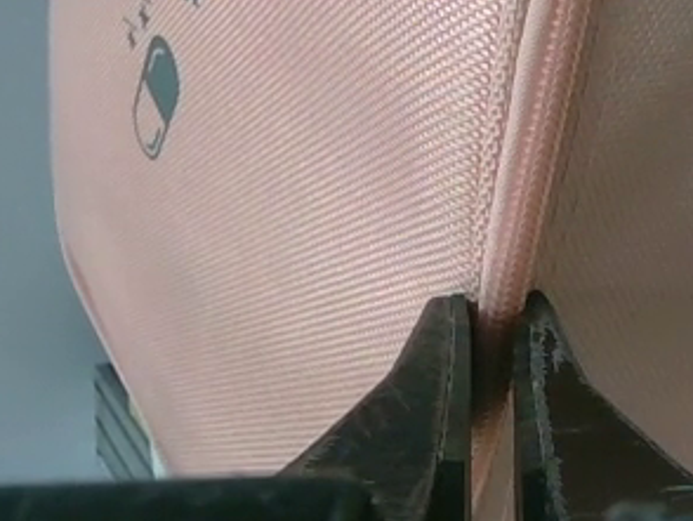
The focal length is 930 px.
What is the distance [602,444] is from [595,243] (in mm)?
61

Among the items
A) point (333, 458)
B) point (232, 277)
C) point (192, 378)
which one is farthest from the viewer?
point (192, 378)

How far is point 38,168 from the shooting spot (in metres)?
0.687

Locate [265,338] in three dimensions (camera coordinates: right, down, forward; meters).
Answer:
(-0.016, 0.016, 0.196)

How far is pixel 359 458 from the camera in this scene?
8.6 cm

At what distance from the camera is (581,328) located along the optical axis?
149mm

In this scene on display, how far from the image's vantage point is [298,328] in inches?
7.17

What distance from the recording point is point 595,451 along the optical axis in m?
0.083

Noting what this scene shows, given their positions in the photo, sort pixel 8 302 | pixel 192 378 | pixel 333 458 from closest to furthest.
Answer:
1. pixel 333 458
2. pixel 192 378
3. pixel 8 302

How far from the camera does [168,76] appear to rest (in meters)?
0.226

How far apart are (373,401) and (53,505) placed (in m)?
0.066

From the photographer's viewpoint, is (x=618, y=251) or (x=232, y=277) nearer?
(x=618, y=251)

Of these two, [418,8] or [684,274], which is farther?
[684,274]

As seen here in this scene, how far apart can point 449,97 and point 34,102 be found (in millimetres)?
591

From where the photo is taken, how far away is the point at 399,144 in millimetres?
144

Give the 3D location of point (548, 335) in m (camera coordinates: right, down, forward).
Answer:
(0.026, 0.010, 0.120)

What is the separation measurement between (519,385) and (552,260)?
3.7cm

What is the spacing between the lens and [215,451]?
23.3 centimetres

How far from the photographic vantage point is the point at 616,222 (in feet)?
0.465

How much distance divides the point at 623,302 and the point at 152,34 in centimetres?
13.8

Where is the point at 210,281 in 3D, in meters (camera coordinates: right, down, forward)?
(-0.030, 0.005, 0.219)

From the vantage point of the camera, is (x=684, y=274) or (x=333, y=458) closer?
(x=333, y=458)

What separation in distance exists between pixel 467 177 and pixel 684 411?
0.261 ft
